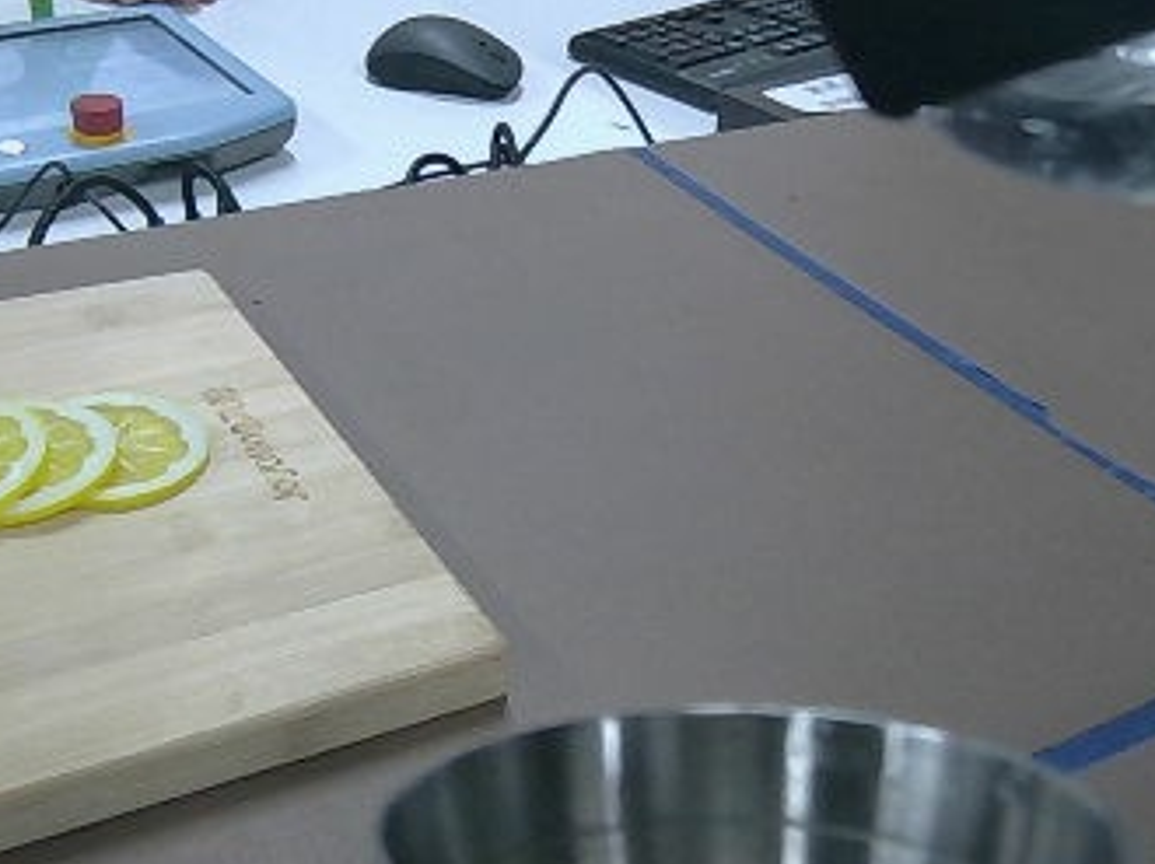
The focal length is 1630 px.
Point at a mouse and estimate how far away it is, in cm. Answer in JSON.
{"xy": [425, 54], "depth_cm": 108.2}
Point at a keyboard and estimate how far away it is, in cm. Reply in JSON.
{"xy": [719, 50], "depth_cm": 115.1}
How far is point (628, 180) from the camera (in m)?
0.723
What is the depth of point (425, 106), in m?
1.068
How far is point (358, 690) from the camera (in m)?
0.397
